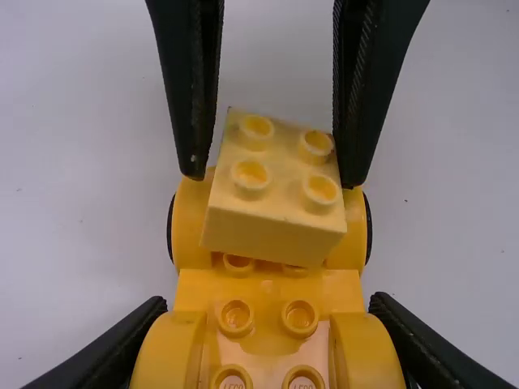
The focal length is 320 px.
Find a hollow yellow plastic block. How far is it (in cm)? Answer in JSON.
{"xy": [276, 204], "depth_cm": 7.3}
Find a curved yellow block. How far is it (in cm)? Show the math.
Location: (362, 358)
Edges: (329, 351), (395, 351)
Span in pixels = 395 - 329 = 66 px
Physical span ~ 1.5 cm
Distance from the camera = focal length * physical span / span in pixels = 320 * 1.5 / 66 = 7.3 cm
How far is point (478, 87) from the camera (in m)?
0.183
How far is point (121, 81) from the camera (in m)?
0.185
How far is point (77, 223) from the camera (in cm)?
12.4
